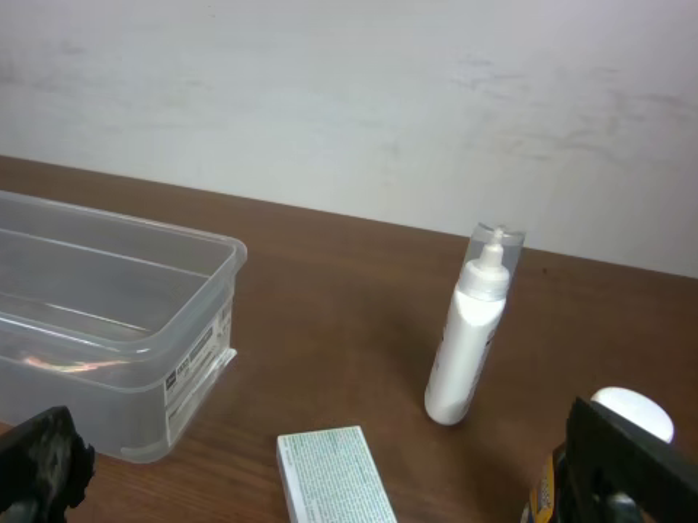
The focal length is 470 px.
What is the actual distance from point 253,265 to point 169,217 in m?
0.16

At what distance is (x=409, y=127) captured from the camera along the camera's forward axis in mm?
571

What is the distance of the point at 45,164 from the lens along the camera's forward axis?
26.71 inches

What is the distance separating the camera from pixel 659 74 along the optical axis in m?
0.51

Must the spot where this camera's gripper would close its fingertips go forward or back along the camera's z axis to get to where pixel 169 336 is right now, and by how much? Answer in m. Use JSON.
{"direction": "forward", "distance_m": 0.136}

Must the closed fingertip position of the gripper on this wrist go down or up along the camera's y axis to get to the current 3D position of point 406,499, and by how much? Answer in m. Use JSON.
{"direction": "down", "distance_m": 0.102}

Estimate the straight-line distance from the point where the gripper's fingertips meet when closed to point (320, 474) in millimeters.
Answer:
176

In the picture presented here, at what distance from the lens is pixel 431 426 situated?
326 millimetres

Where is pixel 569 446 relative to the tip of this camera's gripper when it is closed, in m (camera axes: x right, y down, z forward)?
(0.052, 0.002, 0.001)

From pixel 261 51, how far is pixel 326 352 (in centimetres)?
38.6

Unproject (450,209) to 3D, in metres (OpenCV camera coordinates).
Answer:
(0.125, -0.065, 0.608)

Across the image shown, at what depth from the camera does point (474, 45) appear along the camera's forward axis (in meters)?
0.52

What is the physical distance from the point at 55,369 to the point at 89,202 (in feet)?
1.37

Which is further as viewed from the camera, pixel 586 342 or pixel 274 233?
pixel 274 233

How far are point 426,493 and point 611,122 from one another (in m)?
0.45

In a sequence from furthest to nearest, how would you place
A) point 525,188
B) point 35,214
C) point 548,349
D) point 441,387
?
1. point 525,188
2. point 548,349
3. point 35,214
4. point 441,387

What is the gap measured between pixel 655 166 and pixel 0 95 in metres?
0.87

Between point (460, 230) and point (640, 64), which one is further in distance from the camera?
point (460, 230)

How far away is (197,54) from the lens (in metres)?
0.58

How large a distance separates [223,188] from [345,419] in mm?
430

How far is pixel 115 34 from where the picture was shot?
584mm

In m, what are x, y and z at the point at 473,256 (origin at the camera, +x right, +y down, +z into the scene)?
(0.073, -0.003, 0.290)

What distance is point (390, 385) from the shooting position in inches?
14.02

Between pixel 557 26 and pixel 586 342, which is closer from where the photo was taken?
pixel 586 342

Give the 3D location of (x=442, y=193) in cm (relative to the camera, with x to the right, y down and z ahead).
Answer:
(11.5, -8.4, 60.0)

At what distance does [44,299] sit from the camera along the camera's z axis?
1.240 ft

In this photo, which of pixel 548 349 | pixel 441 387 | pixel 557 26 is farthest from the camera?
pixel 557 26
